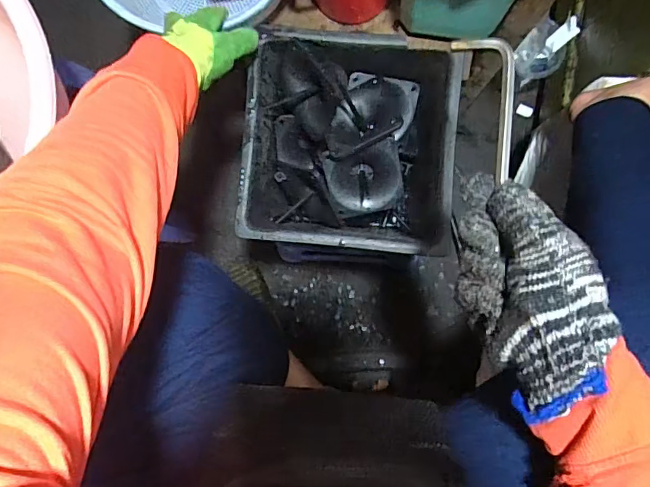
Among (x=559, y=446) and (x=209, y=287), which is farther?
(x=209, y=287)

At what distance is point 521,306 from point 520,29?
46.1 cm

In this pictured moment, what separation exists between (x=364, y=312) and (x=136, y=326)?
0.787 metres

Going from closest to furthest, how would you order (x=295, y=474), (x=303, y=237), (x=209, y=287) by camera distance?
(x=295, y=474)
(x=209, y=287)
(x=303, y=237)

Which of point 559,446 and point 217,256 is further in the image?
point 217,256

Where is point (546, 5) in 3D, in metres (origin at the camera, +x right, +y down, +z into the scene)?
(0.256, -0.275, 0.554)

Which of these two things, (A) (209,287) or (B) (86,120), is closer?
(B) (86,120)

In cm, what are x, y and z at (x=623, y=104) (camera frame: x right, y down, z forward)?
(36.3, -16.9, 58.3)

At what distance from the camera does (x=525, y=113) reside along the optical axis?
3.407 ft

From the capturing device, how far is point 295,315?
1.049 metres

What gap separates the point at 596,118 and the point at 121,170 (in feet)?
1.860

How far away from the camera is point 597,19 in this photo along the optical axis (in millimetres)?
852

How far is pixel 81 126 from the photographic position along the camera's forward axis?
30.1 centimetres

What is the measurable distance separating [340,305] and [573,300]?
2.595ft

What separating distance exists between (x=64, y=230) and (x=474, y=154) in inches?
36.12

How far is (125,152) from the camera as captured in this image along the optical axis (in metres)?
0.307

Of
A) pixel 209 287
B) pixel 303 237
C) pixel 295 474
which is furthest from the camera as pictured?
pixel 303 237

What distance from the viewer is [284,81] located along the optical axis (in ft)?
1.944

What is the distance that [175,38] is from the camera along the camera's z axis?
1.469ft

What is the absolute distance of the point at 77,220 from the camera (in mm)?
257

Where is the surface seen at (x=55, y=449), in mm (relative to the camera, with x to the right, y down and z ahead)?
(-97, 74, 173)

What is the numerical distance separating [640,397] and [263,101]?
463 millimetres

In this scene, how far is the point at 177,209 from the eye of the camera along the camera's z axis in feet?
3.494
